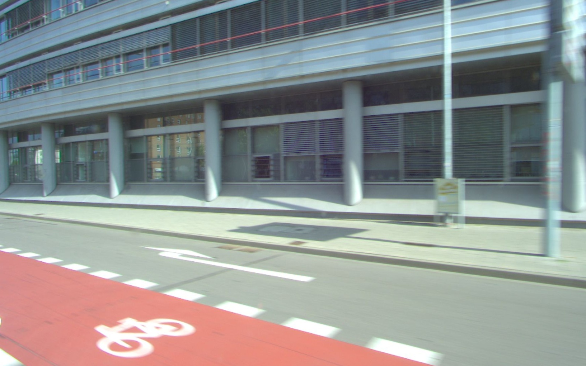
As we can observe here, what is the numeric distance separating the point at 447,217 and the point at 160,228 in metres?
8.23

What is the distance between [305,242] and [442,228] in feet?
12.5

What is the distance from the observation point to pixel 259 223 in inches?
429

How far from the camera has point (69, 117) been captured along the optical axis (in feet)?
60.4

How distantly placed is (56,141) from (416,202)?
19968 millimetres

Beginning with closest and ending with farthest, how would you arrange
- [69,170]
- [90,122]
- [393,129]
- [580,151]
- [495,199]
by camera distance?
1. [580,151]
2. [495,199]
3. [393,129]
4. [90,122]
5. [69,170]

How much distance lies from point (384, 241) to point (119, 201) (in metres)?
13.5

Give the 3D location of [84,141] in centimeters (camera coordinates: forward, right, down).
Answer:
(1974, -1127, -219)

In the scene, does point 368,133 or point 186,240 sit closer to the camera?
point 186,240

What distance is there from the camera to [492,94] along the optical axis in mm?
10099

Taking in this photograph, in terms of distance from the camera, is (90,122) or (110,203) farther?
(90,122)

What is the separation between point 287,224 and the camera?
420 inches

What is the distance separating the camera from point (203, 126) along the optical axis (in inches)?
600

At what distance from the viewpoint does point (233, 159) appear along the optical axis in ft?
48.8

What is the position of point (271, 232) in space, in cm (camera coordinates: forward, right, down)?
(946, -56, 127)

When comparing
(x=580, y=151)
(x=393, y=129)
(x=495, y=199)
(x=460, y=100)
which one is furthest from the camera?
(x=393, y=129)

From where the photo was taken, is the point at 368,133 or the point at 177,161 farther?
the point at 177,161

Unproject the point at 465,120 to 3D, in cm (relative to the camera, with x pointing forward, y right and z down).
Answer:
(1062, 535, -186)

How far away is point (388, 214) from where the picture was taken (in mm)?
10677

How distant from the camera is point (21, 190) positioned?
885 inches

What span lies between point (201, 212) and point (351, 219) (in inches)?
247

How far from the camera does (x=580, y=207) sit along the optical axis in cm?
848

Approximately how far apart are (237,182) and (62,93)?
10938 mm
